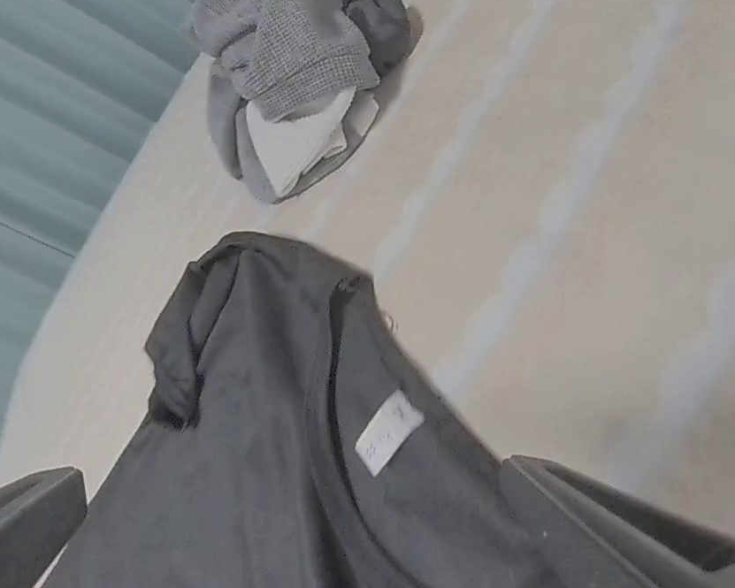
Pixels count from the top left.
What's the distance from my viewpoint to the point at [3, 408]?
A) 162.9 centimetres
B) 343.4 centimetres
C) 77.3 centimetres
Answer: A) 162.9 centimetres
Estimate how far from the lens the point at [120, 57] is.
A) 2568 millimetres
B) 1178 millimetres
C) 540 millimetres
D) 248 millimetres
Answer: B) 1178 millimetres
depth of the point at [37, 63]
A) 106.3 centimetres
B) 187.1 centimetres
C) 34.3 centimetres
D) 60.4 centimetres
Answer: A) 106.3 centimetres
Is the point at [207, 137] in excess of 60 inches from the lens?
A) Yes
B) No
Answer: B) No
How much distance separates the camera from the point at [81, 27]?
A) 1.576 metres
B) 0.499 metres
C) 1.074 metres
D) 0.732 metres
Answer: C) 1.074 metres
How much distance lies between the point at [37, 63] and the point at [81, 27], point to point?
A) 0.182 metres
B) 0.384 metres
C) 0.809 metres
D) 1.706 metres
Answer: A) 0.182 metres
